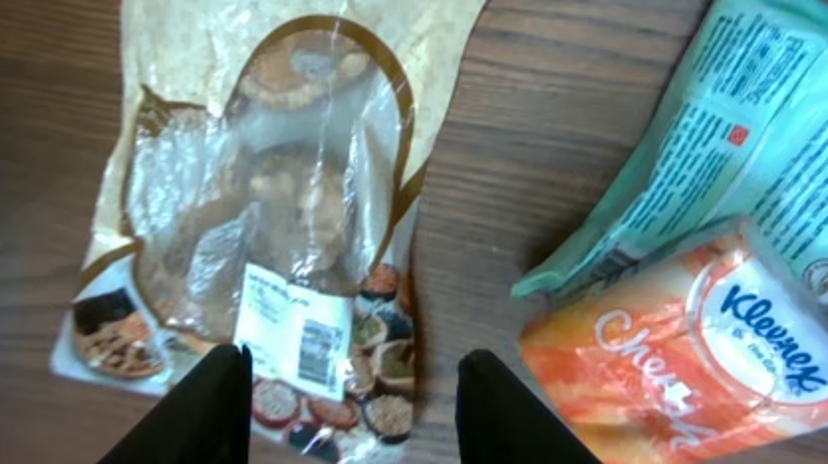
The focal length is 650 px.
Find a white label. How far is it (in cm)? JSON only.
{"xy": [292, 332], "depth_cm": 23.2}
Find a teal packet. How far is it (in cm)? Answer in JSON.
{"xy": [813, 129], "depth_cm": 17.5}
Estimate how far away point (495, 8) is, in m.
0.23
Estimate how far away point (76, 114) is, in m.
0.30
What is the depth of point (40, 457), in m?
0.33
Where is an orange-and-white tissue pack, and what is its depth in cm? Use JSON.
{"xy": [693, 365], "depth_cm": 16.9}
